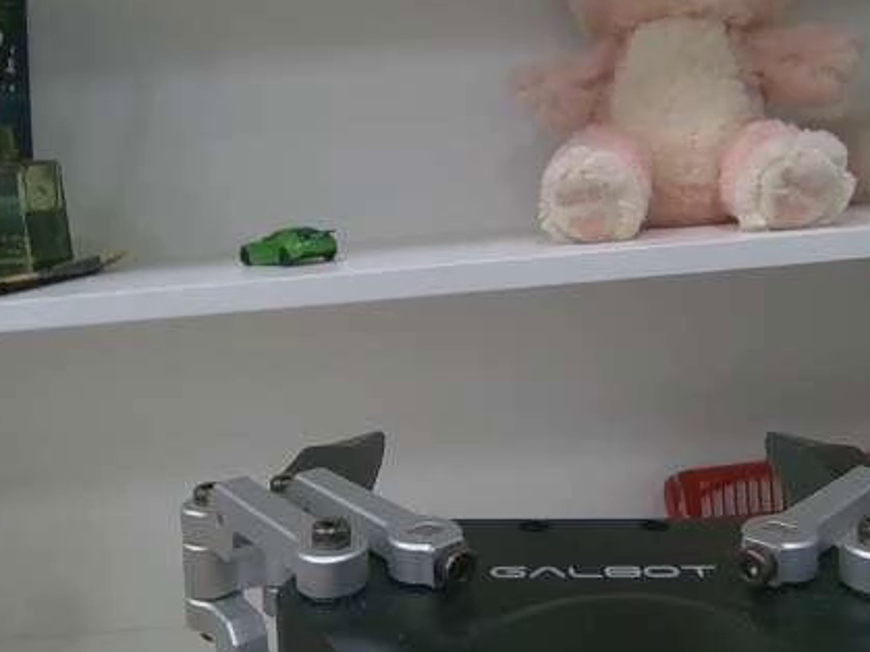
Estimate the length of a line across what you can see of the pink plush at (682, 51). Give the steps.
True size ≈ 20.7 cm
Opposite edges: (558, 60), (850, 41)
Size in pixels = √((850 − 558)² + (60 − 41)²) = 293 px
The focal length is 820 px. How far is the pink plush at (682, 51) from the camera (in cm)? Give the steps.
Distance from the camera = focal length × true size / size in pixels = 820 × 20.7 / 293 = 57.9 cm
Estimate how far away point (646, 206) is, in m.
0.581
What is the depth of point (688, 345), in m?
0.734
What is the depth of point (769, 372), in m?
0.738
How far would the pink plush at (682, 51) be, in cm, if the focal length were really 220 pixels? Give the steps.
Distance from the camera = focal length × true size / size in pixels = 220 × 20.7 / 293 = 15.5 cm
